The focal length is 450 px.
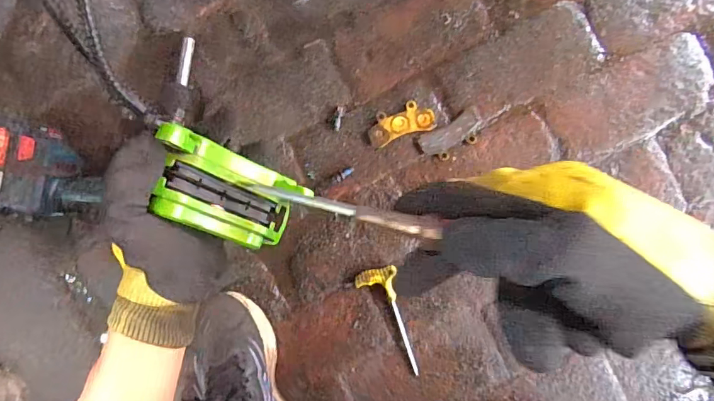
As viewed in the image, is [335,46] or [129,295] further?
[335,46]

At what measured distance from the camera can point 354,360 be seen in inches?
23.32

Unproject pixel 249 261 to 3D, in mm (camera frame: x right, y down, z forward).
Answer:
(-144, 81, 597)

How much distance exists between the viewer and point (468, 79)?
0.56m

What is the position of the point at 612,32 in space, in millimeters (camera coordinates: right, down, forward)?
(316, -207, 552)

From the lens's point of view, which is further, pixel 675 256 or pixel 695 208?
pixel 695 208

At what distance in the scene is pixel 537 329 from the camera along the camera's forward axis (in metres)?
0.21

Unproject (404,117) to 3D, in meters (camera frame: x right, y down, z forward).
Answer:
(0.060, -0.106, 0.567)

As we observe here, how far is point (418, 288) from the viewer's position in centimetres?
57.9

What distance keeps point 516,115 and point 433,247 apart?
0.38 meters

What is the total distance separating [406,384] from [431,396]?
3.6cm

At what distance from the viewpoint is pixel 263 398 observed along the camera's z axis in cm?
53.1

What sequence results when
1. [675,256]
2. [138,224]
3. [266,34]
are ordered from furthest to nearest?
[266,34] → [138,224] → [675,256]

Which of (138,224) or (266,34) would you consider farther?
(266,34)

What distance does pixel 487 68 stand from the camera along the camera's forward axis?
22.08 inches

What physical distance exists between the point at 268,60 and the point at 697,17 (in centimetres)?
53.7

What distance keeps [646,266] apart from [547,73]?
44.1cm

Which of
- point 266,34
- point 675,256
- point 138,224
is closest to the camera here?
point 675,256

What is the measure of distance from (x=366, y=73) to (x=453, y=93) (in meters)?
0.11

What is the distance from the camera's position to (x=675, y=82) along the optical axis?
0.55 metres

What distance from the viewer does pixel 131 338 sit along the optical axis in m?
0.32

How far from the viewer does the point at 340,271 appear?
1.928 ft

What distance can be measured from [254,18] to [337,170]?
231 millimetres
